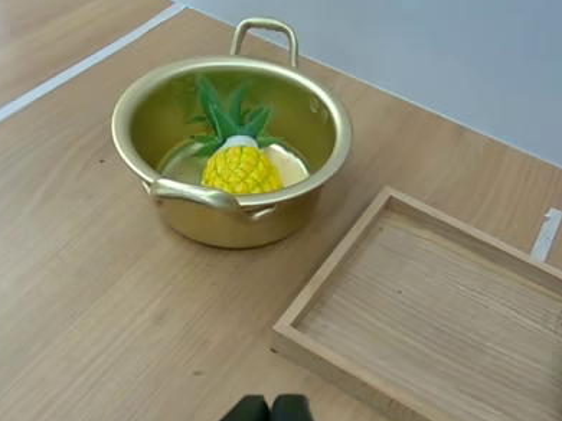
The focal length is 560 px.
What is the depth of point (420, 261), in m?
0.41
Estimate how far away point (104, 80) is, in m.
0.52
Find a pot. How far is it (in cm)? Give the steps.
Position in the image: (152, 118)
Edge pixels: (184, 59), (297, 228)
Apparent size = sqrt((297 - 184)^2 + (228 - 59)^2) = 203 px
Actual size ≈ 16.0 cm
Distance = focal length * actual size / apparent size = 560 * 16.0 / 203 = 44.1 cm
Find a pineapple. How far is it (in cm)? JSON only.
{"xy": [238, 167], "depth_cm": 38.4}
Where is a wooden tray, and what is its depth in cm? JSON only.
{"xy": [424, 316], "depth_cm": 38.6}
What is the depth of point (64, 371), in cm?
33.7
